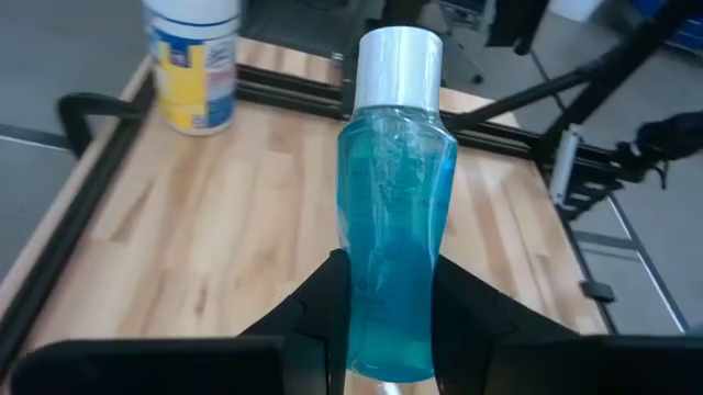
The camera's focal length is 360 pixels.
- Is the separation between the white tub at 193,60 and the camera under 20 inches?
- Yes
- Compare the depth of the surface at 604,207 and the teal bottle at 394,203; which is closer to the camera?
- The teal bottle at 394,203
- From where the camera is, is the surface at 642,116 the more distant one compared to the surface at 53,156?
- Yes
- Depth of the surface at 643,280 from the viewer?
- About 73 inches
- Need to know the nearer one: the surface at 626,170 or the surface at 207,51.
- The surface at 207,51
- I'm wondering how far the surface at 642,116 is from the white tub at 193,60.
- About 148 inches
